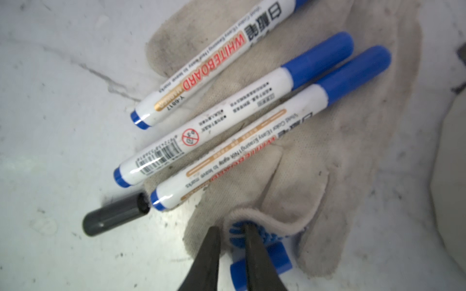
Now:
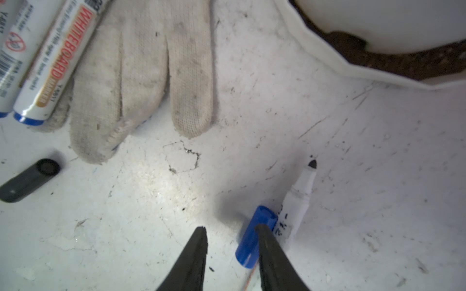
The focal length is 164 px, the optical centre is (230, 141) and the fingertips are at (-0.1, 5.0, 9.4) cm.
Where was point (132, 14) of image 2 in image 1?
[301, 146]
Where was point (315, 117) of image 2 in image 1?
out of view
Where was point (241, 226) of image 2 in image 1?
out of view
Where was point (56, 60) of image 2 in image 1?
[223, 169]
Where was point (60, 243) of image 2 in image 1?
out of view
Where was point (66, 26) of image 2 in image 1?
[251, 147]
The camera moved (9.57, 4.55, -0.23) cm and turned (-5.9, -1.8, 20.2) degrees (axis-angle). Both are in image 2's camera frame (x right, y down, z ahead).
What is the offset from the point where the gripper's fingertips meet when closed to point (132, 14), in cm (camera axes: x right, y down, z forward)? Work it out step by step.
In image 1: (301, 146)
Lens distortion: small
Corrected for the turn = (301, 146) rotated by (5.9, 1.8, -20.2) degrees = (302, 103)
Shift in x = 302 − 132 = 170 px
Pixels from centre = 302 − 230 = 72 px
Depth = (focal length × move right − pixels from centre × move ahead) / shift = (164 × 9.57 − 72 × (-0.23)) / 170 = (1569.48 − (-16.56)) / 170 = 1586.04 / 170 = 9.3 cm
Right of the camera ≈ -5.6 cm
Down from the camera ≈ -6.8 cm
From the fingertips = (right, down, depth) − fingertips = (-5.6, -6.8, 9.3) − (-0.1, 5.0, 9.4) = (-5.5, -11.8, -0.1) cm
Would closing now pinch that exact spot? no
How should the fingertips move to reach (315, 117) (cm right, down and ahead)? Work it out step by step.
In image 1: out of view, so can't triangulate
Depth by eye ≈ 9.9 cm
Right of the camera = (x − centre x) × depth / focal length = (315 − 230) × 9.9 / 164 = 5.1 cm
Down from the camera = (y − centre y) × depth / focal length = (117 − 141) × 9.9 / 164 = -1.4 cm
From the fingertips = (right, down, depth) − fingertips = (5.1, -1.4, 9.9) − (-0.1, 5.0, 9.4) = (5.2, -6.4, 0.5) cm
Would closing now pinch that exact spot? no
